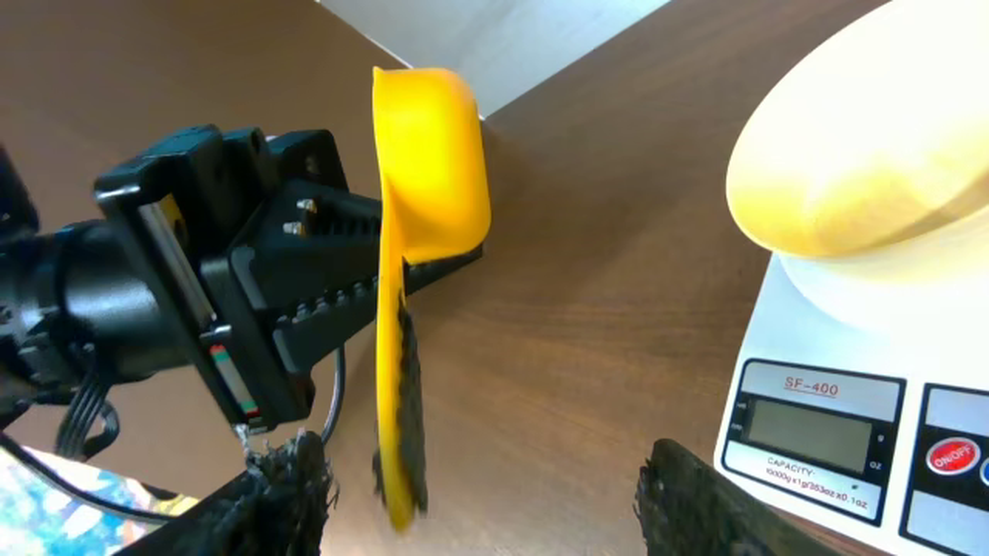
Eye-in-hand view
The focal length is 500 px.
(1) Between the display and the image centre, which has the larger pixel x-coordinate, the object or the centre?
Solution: the object
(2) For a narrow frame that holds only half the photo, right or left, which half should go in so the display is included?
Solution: right
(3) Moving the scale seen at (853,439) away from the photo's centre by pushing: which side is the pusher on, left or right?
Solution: left
